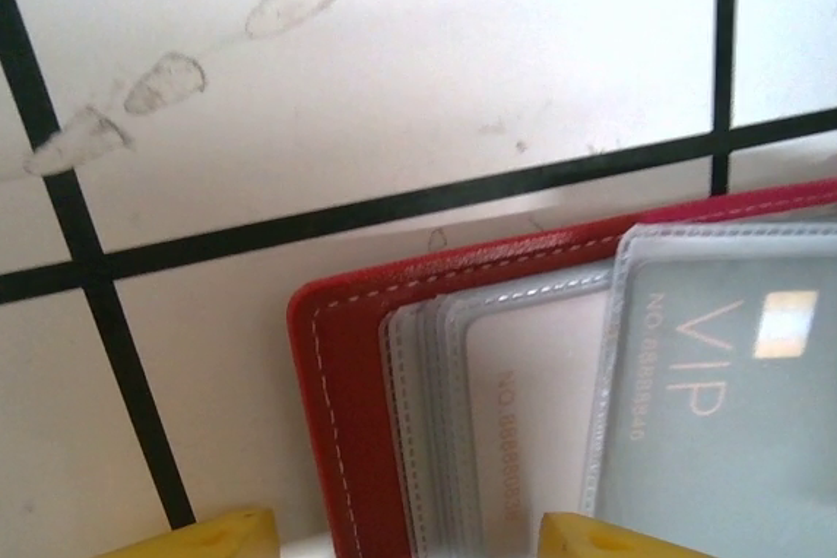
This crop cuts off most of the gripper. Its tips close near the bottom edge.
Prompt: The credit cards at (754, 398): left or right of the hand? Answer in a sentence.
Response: For alignment with the credit cards at (754, 398), the direction of travel is right.

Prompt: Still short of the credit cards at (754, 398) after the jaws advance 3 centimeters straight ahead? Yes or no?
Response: No.

